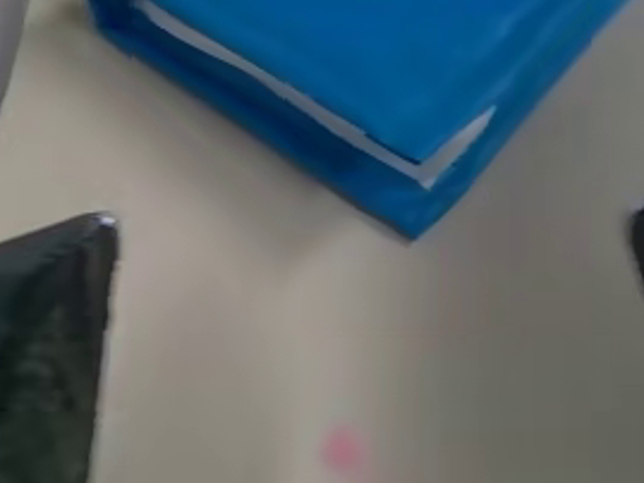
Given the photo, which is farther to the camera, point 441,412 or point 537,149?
point 537,149

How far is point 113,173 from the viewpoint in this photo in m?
0.16

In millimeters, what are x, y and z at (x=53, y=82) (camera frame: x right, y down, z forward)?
(-50, -30, 171)

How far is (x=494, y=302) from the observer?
162 mm

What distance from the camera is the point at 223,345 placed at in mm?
147

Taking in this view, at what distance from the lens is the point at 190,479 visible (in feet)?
0.44

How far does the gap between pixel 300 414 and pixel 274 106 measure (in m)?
0.06

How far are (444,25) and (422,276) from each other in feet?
0.16

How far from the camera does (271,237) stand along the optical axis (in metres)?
0.16

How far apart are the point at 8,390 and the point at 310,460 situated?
0.251ft

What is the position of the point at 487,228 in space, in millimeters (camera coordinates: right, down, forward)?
(30, -3, 171)

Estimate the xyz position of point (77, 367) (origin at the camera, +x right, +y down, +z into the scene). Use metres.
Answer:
(-0.022, 0.011, 0.086)

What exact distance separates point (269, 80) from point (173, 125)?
0.02 m

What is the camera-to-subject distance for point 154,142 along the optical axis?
6.62 inches

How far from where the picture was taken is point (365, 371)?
0.15m

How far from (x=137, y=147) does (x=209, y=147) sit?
0.51 inches

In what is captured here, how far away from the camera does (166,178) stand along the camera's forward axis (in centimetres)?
16.4

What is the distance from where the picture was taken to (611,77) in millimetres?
205

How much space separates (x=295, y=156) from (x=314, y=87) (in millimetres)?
16
